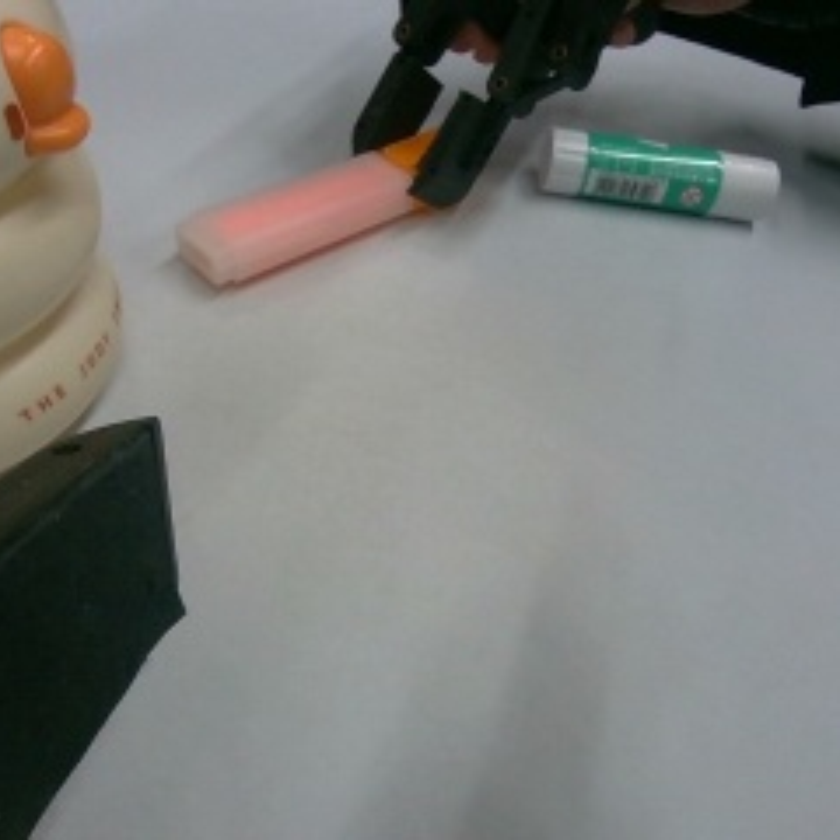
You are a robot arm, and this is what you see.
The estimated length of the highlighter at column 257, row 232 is 84 millimeters.
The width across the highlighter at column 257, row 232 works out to 24 millimeters.
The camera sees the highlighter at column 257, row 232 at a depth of 235 millimeters.
